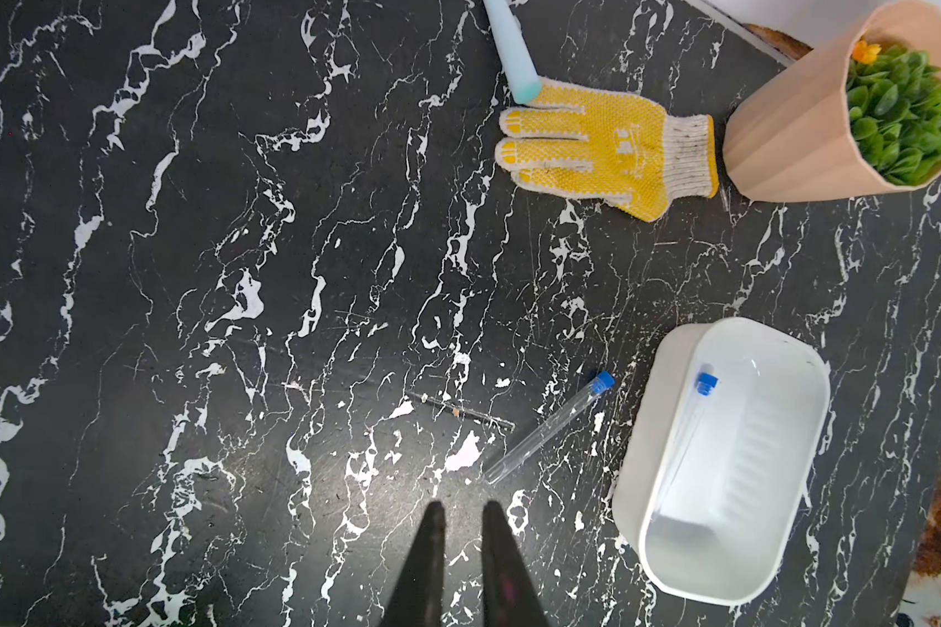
Always grabbing the leftmost remaining item in view, which of the yellow glove or the potted plant gets picked second?
Answer:
the potted plant
Seen from the reverse side of a transparent slide of this photo, which side of the potted plant is the yellow glove on: left or right?
Answer:
right
For someone being photographed and looking back at this camera, is the white tray at pixel 712,542 on their right or left?
Answer:
left
